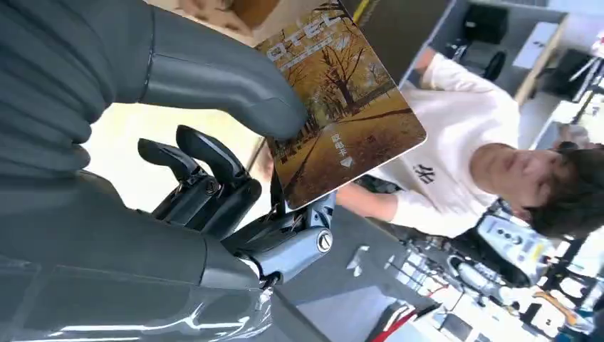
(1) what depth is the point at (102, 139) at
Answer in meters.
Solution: 0.37 m.
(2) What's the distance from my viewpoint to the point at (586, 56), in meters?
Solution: 2.52 m.
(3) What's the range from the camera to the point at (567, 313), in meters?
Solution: 1.60 m.
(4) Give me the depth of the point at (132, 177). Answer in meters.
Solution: 0.43 m.
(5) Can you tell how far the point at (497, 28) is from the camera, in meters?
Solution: 2.72 m.
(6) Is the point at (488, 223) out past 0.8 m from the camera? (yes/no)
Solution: Yes.
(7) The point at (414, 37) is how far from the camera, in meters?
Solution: 0.34 m.
